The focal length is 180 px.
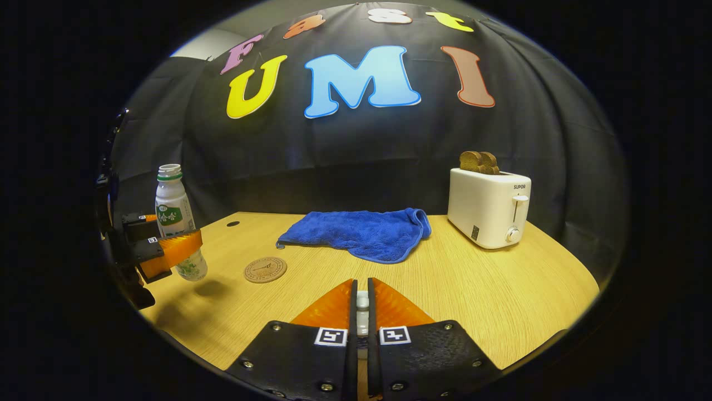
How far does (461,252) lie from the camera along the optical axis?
299mm

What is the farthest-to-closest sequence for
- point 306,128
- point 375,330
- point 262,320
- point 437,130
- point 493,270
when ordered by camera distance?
point 306,128, point 437,130, point 493,270, point 262,320, point 375,330

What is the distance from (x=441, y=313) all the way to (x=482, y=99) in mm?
678

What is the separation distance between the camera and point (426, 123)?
0.454m

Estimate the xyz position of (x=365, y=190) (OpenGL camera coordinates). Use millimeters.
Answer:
(26, 57, -562)

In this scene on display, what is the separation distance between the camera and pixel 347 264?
0.308 meters

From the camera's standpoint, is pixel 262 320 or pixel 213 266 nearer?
pixel 262 320

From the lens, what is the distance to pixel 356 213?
495 mm

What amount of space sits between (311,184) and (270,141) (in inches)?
9.79

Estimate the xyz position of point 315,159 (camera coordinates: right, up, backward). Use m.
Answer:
(-0.138, 0.176, -0.557)

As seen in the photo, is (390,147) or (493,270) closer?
(493,270)

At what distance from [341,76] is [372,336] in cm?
68.1

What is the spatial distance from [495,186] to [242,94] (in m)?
0.912

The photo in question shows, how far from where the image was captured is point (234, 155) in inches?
23.16

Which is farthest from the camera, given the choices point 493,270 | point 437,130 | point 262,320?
point 437,130

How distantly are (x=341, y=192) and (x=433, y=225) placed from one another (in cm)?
30.8

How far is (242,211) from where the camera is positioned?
0.697 meters

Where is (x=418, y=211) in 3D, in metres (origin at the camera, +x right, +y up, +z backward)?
(0.144, -0.016, -0.408)

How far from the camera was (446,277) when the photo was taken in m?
0.233

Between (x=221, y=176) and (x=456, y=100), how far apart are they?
3.227 feet

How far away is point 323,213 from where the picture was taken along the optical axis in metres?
0.546

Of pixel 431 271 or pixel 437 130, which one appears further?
pixel 437 130

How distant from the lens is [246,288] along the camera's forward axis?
0.221 m
